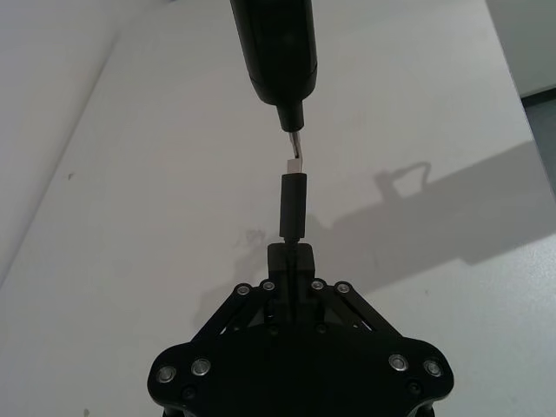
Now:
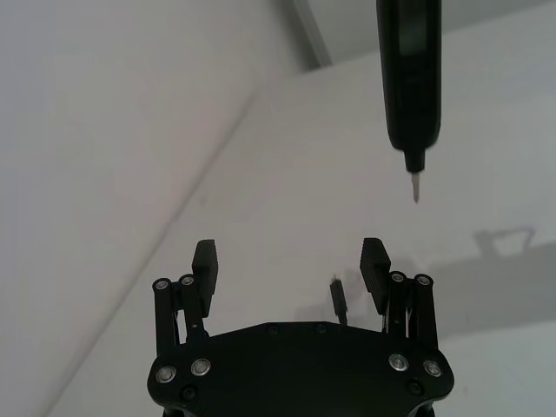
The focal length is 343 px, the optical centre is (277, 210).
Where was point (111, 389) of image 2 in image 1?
out of view
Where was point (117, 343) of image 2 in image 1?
out of view
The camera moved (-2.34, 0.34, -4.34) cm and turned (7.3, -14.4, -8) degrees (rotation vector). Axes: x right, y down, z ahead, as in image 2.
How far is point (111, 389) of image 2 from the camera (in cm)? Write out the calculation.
Same point in image 1: out of view, so can't triangulate
Depth by eye ~ 38.3 cm
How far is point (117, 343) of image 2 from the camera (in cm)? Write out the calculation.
Same point in image 1: out of view, so can't triangulate
Depth by eye ~ 42.8 cm
